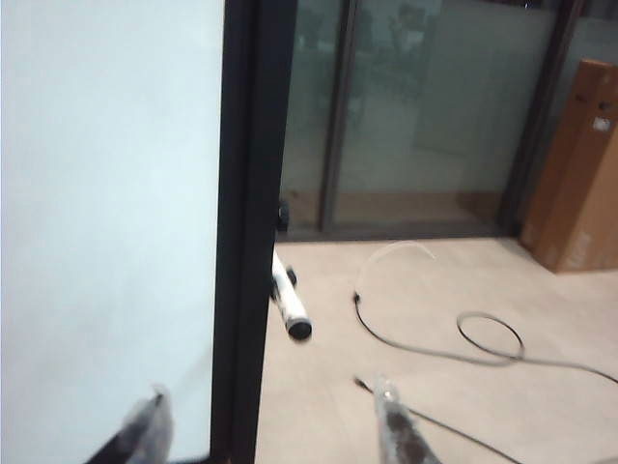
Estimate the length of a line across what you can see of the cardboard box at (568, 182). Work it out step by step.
Real span ≈ 88.7 cm
Edges: (568, 98), (568, 272)
Apparent span = 272 - 98 = 174 px
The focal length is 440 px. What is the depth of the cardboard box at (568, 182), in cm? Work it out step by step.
Distance = focal length × real span / apparent span = 440 × 88.7 / 174 = 224.3 cm
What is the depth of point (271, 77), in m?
0.240
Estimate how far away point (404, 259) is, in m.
2.262
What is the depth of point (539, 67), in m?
2.158
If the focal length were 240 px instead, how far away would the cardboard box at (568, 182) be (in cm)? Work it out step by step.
Distance = focal length × real span / apparent span = 240 × 88.7 / 174 = 122.3 cm
